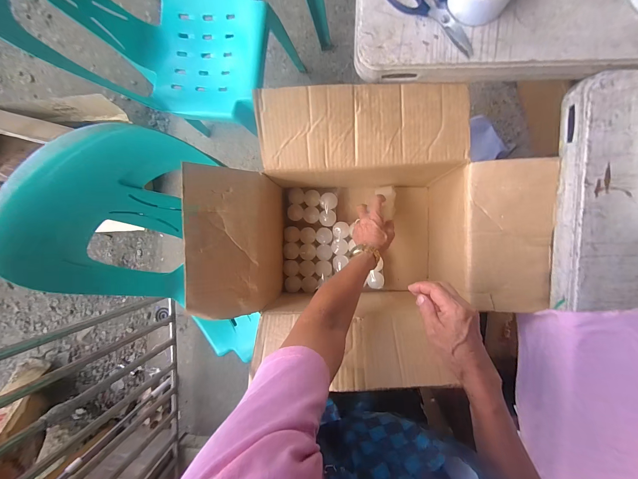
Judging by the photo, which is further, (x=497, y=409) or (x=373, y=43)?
(x=373, y=43)

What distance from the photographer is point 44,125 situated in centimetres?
100.4

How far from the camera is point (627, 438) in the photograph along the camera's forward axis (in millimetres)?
384

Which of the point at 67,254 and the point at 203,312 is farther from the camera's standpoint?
the point at 67,254

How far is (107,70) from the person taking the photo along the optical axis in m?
1.251

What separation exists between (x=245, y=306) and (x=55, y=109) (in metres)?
1.277

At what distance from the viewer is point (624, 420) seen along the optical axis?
1.263 ft

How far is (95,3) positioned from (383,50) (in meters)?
0.788

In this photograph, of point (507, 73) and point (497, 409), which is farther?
point (507, 73)

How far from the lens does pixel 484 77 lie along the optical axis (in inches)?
16.58

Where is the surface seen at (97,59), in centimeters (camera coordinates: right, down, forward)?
(-105.6, -85.9, 131.6)

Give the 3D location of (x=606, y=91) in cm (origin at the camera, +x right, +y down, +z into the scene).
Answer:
(39.9, -20.4, 38.2)

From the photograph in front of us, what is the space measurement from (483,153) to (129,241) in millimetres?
1475

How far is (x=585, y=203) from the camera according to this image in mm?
389

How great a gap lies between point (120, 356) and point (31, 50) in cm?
126.3

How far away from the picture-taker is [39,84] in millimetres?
1337

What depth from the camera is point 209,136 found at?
1226mm

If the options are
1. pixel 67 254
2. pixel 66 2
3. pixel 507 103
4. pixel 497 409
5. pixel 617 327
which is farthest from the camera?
pixel 507 103

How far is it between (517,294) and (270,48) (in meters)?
1.282

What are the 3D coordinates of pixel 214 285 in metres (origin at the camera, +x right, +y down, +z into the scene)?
(-0.163, 0.071, 0.430)

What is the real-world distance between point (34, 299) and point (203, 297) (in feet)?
5.112

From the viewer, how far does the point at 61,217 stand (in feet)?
1.555

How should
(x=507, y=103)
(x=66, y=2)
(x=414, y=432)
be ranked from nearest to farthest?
(x=414, y=432), (x=66, y=2), (x=507, y=103)
